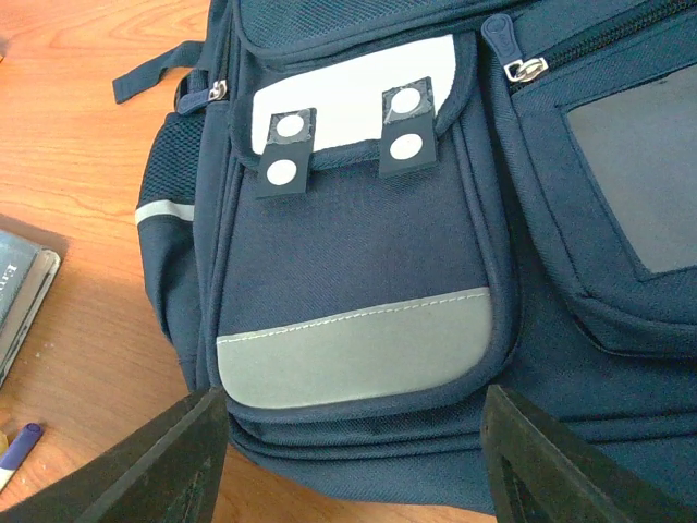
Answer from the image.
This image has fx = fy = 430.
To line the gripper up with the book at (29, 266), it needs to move 25 centimeters left.
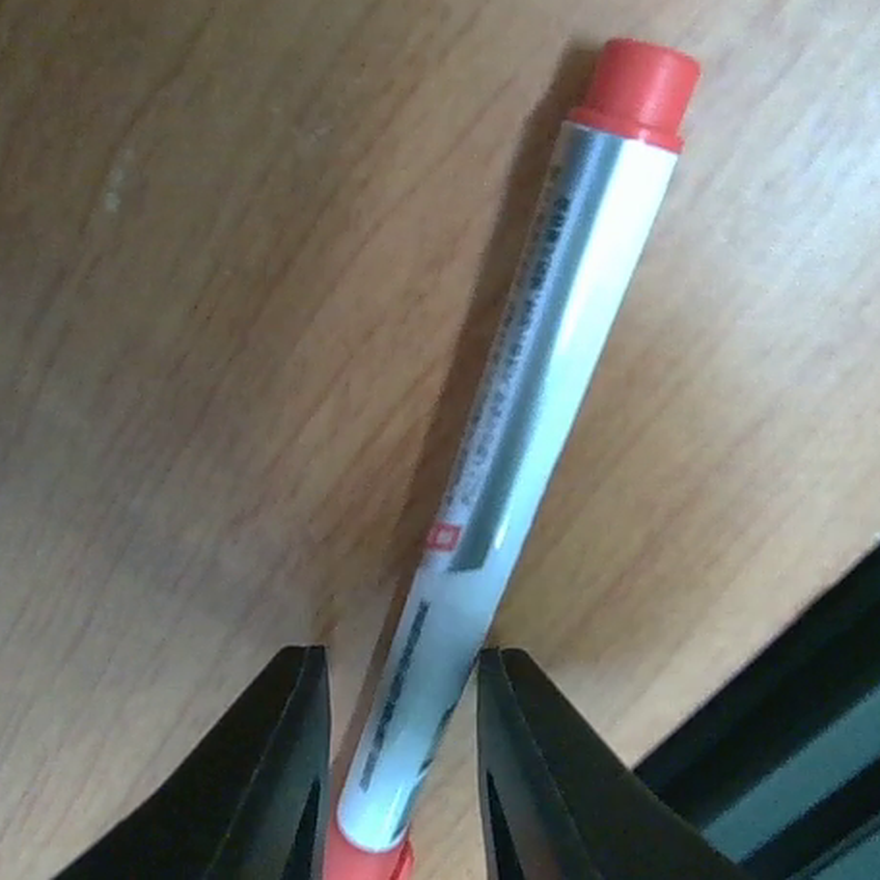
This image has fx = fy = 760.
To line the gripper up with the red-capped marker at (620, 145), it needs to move 2 centimeters right.
